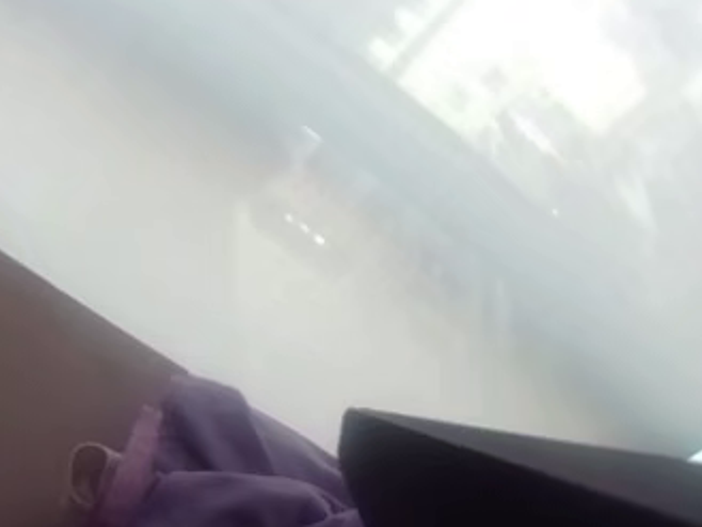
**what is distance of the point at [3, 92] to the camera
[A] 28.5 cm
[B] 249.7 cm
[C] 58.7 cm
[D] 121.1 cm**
[C] 58.7 cm

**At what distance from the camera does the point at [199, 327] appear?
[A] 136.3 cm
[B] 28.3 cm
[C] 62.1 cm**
[C] 62.1 cm

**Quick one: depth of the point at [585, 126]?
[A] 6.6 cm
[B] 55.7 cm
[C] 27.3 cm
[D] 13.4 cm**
[B] 55.7 cm

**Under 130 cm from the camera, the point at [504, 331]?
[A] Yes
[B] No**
[A] Yes

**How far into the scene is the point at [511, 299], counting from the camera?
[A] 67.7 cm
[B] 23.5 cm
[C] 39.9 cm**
[A] 67.7 cm

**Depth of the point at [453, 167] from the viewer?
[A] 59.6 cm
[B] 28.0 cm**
[A] 59.6 cm

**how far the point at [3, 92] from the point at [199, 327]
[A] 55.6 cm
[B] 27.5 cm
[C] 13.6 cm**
[B] 27.5 cm

